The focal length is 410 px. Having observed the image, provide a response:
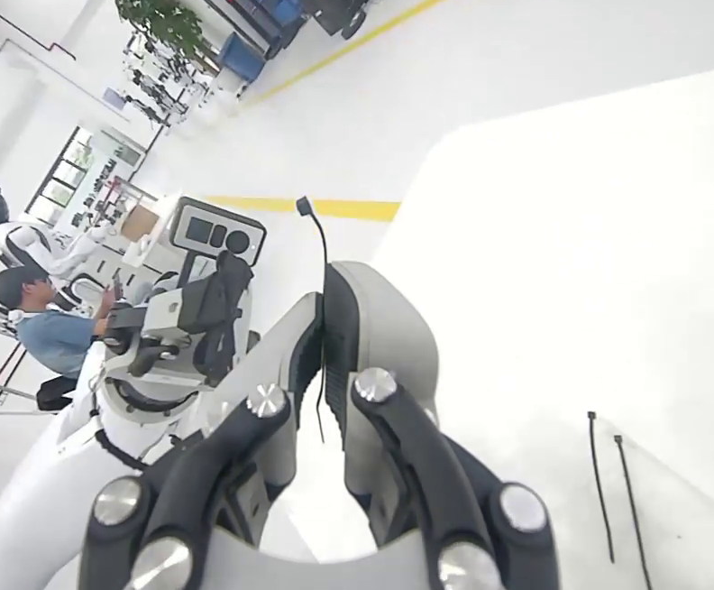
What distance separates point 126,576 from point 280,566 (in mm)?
24

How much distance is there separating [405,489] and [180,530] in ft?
0.126

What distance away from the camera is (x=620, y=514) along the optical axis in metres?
0.293

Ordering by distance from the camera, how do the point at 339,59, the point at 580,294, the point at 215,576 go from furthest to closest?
the point at 339,59 > the point at 580,294 > the point at 215,576

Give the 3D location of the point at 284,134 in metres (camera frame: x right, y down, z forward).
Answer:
(-0.666, -1.428, 3.505)

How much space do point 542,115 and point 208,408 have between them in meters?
0.568

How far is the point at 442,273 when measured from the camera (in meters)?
0.512

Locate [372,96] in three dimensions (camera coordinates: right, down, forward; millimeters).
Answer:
(87, -1294, 2604)

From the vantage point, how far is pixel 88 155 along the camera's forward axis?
5.867 m

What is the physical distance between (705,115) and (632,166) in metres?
0.062

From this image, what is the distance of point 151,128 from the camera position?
623.6cm

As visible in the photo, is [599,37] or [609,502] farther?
[599,37]

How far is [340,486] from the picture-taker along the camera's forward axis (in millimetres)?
460

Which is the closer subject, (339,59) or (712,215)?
(712,215)

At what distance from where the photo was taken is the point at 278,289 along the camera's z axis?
7.703ft

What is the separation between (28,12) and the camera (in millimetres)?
5124

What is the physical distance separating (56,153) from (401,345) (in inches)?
298.57

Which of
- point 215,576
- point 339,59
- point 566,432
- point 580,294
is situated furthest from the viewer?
point 339,59

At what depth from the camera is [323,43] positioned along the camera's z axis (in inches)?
150.37

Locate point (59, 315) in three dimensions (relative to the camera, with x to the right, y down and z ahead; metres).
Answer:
(-1.587, 0.108, 1.983)

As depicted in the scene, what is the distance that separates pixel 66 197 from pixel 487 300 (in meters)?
7.166

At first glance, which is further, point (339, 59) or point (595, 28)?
point (339, 59)

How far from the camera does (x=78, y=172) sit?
577.7cm
